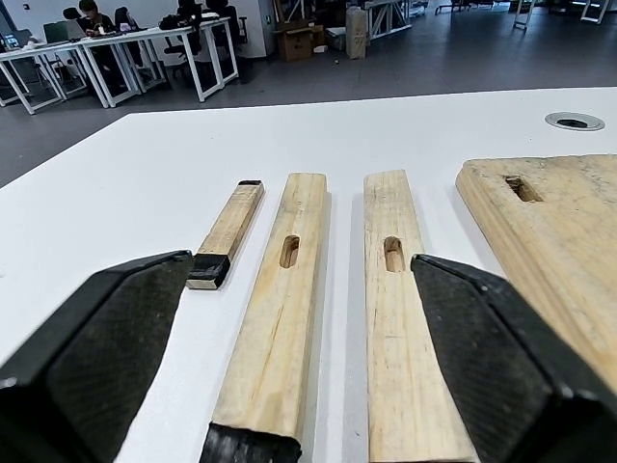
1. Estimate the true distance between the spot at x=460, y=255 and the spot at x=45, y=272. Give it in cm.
32.2 cm
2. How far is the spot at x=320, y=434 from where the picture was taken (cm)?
13.1 cm
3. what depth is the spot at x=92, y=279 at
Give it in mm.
66 mm
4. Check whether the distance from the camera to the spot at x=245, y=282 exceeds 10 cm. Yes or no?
yes
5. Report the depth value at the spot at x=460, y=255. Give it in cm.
20.3 cm
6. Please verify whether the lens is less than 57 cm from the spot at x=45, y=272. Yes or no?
yes
